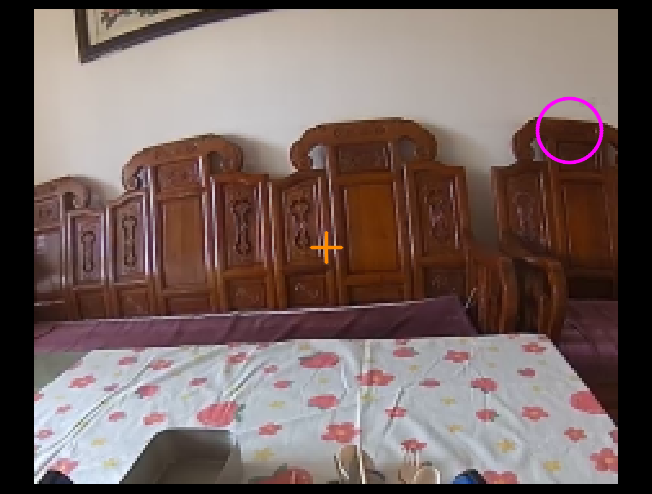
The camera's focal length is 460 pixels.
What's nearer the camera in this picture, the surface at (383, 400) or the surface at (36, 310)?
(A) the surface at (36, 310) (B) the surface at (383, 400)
B

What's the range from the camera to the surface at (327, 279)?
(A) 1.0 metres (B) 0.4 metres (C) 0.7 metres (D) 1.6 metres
D

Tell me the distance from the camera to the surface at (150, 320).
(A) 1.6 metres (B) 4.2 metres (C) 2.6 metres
A

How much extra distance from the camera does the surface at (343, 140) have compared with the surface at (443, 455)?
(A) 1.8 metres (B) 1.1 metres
B

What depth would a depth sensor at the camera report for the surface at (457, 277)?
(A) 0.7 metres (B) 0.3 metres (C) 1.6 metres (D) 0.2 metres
C

